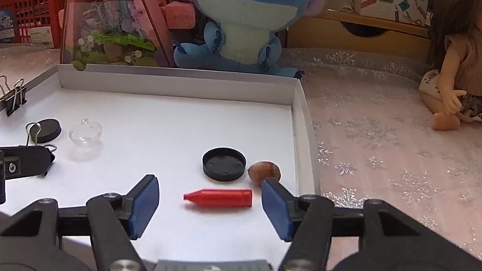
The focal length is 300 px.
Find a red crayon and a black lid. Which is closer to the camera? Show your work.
Red crayon: pixel (219, 198), depth ≈ 19.0 cm
Black lid: pixel (224, 164), depth ≈ 22.9 cm
Depths: 19.0 < 22.9
Closer: red crayon
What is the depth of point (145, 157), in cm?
23.9
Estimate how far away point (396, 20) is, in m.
0.38
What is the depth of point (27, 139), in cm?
25.1
